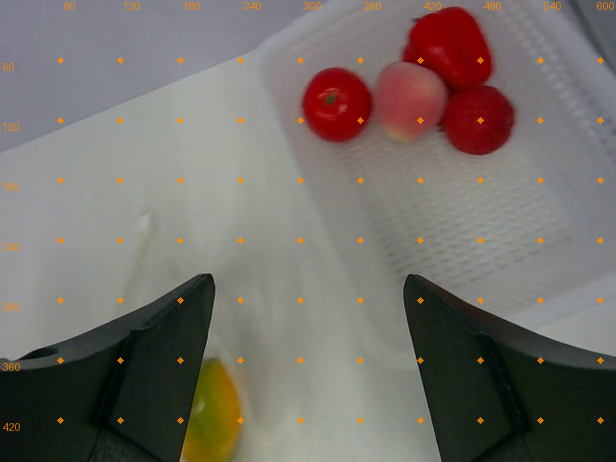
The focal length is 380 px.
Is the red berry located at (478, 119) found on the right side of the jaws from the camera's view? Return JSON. {"value": true}
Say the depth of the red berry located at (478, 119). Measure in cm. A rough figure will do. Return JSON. {"value_cm": 35}
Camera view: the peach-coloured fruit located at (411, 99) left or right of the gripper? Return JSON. {"value": "right"}
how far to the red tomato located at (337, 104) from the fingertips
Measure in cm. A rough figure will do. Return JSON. {"value_cm": 28}
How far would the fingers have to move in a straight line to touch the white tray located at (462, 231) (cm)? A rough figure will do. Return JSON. {"value_cm": 29}
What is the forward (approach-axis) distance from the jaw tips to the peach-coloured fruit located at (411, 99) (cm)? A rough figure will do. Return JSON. {"value_cm": 25}
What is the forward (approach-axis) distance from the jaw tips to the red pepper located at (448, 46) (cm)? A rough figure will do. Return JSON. {"value_cm": 30}
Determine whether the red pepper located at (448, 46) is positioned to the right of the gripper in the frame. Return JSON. {"value": true}
